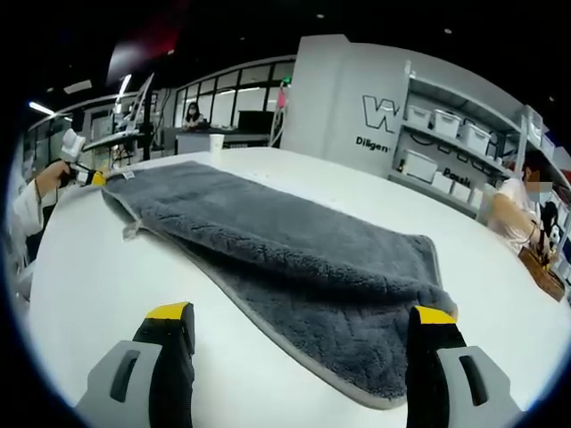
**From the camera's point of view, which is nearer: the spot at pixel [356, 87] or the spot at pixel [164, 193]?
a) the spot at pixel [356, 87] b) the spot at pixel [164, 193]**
b)

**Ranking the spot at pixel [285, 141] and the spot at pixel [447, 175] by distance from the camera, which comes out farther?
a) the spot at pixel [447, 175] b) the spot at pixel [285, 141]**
b)

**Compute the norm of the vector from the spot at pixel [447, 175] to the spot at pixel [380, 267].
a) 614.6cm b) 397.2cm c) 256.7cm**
c)

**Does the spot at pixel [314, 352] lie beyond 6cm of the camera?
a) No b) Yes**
b)

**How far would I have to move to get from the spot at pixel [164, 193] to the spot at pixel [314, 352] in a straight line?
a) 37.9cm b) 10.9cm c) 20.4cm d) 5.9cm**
a)

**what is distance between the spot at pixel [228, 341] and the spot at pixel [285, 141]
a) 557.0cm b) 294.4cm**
b)

